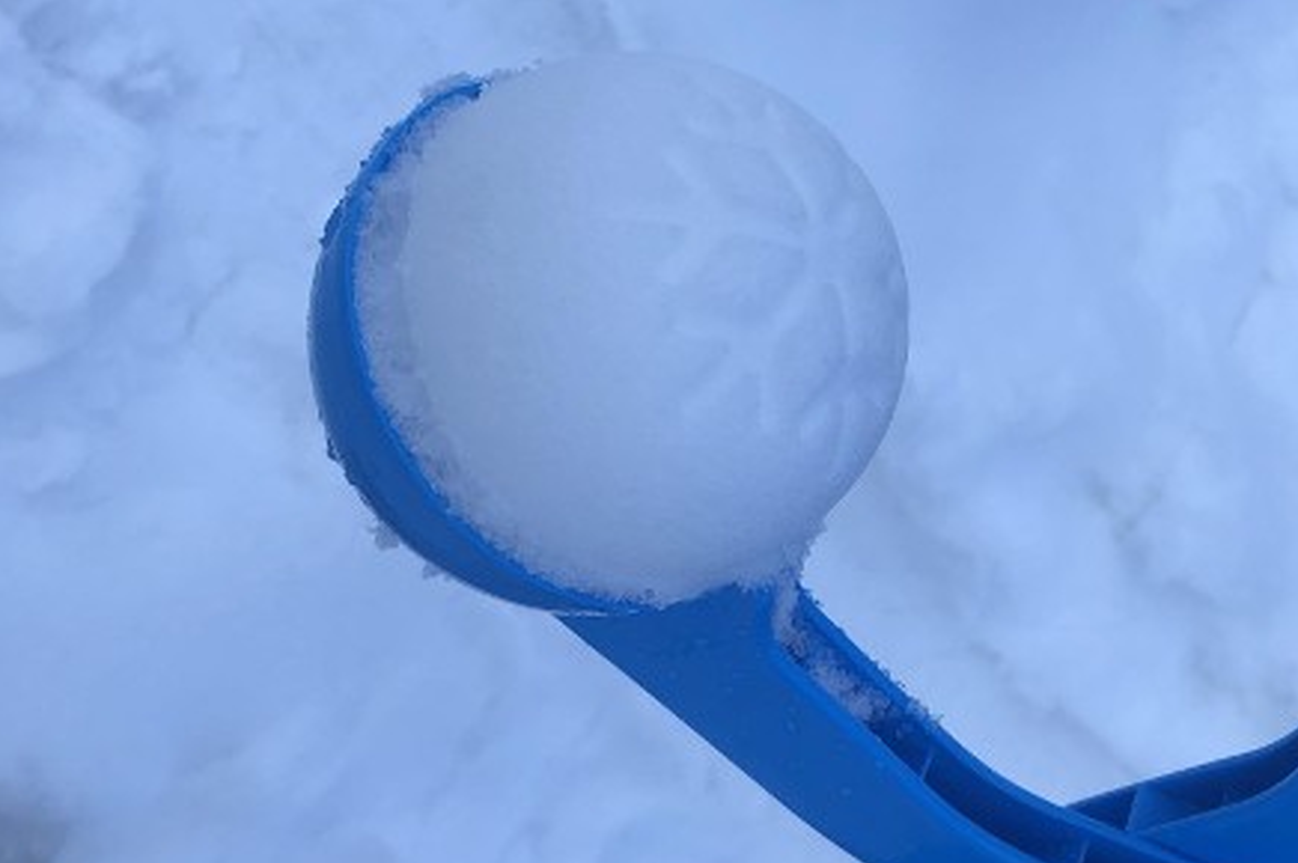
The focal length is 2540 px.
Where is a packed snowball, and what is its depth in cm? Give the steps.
Location: (635, 322)
Opposite edges: (427, 126), (826, 507)
Span in pixels = √((826 − 427)² + (507 − 126)²) = 552 px
Actual span ≈ 6.8 cm
Distance from the camera = focal length × actual span ÷ span in pixels = 2540 × 6.8 ÷ 552 = 31.3 cm
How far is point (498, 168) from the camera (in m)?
0.315
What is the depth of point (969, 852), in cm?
34.8
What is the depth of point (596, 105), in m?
0.317
